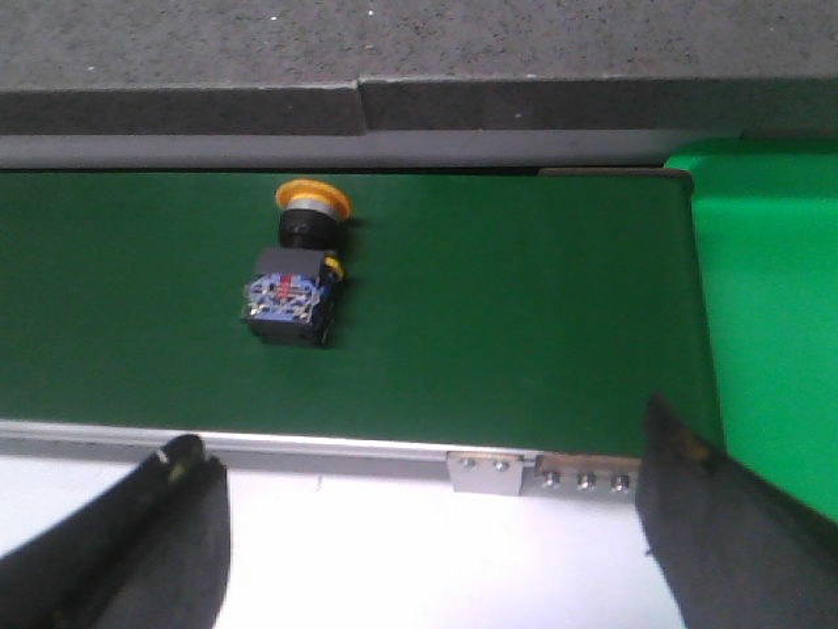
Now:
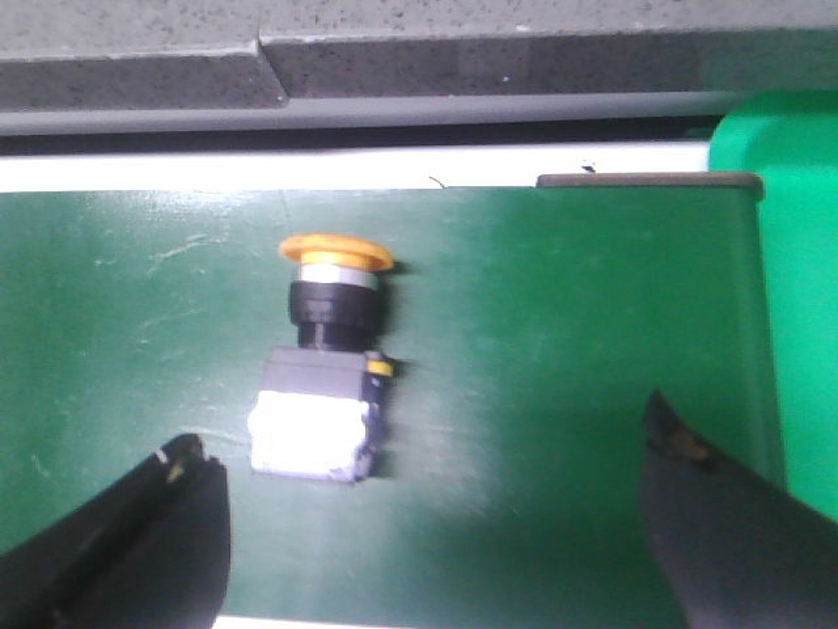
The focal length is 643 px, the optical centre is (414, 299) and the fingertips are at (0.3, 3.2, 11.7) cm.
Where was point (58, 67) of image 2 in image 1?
[219, 96]
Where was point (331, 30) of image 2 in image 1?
[406, 75]
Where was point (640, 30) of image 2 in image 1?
[607, 78]
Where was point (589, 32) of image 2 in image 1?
[574, 78]
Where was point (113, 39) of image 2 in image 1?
[261, 78]
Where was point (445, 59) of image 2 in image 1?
[479, 98]
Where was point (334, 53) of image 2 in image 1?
[406, 91]
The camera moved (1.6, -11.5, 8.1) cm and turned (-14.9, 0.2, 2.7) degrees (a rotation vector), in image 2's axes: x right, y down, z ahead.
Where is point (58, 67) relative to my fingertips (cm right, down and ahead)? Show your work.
Match in image 1: (219, 96)
Lens distortion: small
Without the rotation = (219, 96) rotated by (14.9, -0.2, -2.7) degrees = (177, -98)
Parallax in y = -98 - 67 = -165 px
Pixels from centre = -98 - 299 = -397 px
Depth = (focal length · move down - pixels from centre · move ahead) / parallax = (643 · (-11.5) - (-397) · 8.1) / (-165) = (-7394.5 - (-3215.7)) / (-165) = -4178.8 / (-165) = 25.3 cm
Right of the camera ≈ -13.9 cm
Down from the camera ≈ -9.0 cm
From the fingertips = (right, down, depth) - fingertips = (-13.9, -9.0, 25.3) - (0.3, 3.2, 11.7) = (-14.2, -12.2, 13.6) cm
Between the fingers? no
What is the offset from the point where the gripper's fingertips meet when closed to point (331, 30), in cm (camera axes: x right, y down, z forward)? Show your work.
Match in image 1: (406, 75)
Lens distortion: small
Without the rotation = (406, 75) rotated by (14.9, -0.2, -2.7) degrees = (386, -136)
Parallax in y = -136 - 30 = -166 px
Pixels from centre = -136 - 299 = -435 px
Depth = (focal length · move down - pixels from centre · move ahead) / parallax = (643 · (-11.5) - (-435) · 8.1) / (-166) = (-7394.5 - (-3523.5)) / (-166) = -3871 / (-166) = 23.3 cm
Right of the camera = (x - centre x) · depth / focal length = (331 - 414) · 23.3 / 643 = -3.0 cm
Down from the camera = (y - centre y) · depth / focal length = (30 - 299) · 23.3 / 643 = -9.7 cm
From the fingertips = (right, down, depth) - fingertips = (-3.0, -9.7, 23.3) - (0.3, 3.2, 11.7) = (-3.3, -12.9, 11.6) cm
Between the fingers? no
